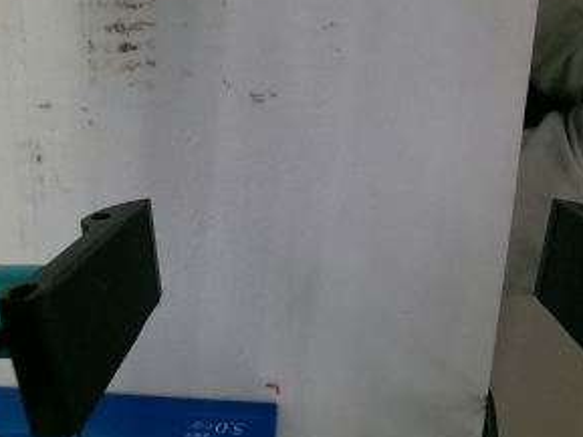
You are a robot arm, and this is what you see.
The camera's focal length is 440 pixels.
Prompt: For this image, determine the depth of the point at (366, 146). Report lengths in centimeters.
Response: approx. 26.1 centimetres

Prompt: Roughly how far is the point at (303, 425) from the point at (263, 311) in the actual scene? Report lengths in centimeters.
Response: approx. 8.5 centimetres

Prompt: which of the point at (263, 311) and the point at (81, 268) does the camera see from farther away
Response: the point at (263, 311)

Prompt: Determine whether the point at (293, 21) is positioned at a distance of less than 30 centimetres from the camera.
Response: yes

Prompt: From where this photo was taken, how far away is the point at (436, 236)? Report lengths in centimeters.
Response: approx. 27.0 centimetres

Prompt: What's the 3D distance the point at (293, 21) to the point at (436, 236)? Report lengths in centimeters.
Response: approx. 15.6 centimetres

